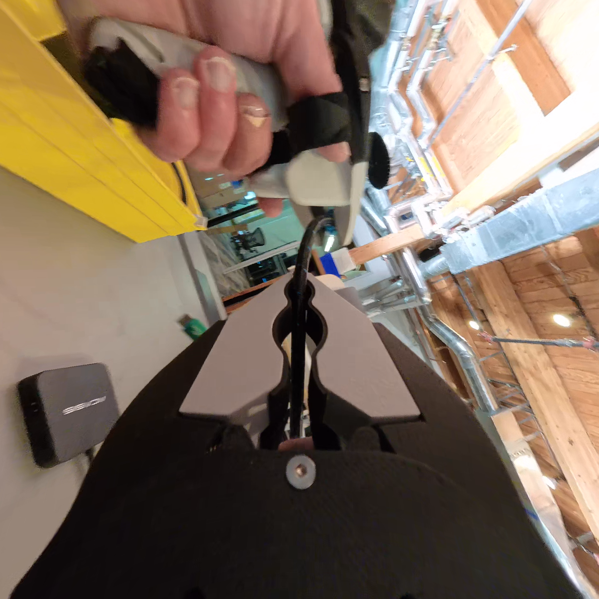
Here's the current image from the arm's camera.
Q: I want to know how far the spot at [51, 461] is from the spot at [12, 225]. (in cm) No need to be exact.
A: 18
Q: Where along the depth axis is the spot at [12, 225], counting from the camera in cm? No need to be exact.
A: 20
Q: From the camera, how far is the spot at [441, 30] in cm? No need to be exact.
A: 233
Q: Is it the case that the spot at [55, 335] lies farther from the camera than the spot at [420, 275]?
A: Nope
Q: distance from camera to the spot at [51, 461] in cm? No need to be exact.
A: 16
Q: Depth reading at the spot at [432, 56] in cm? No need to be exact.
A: 270
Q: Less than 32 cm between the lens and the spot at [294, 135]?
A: Yep
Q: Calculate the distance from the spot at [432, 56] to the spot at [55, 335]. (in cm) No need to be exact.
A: 399
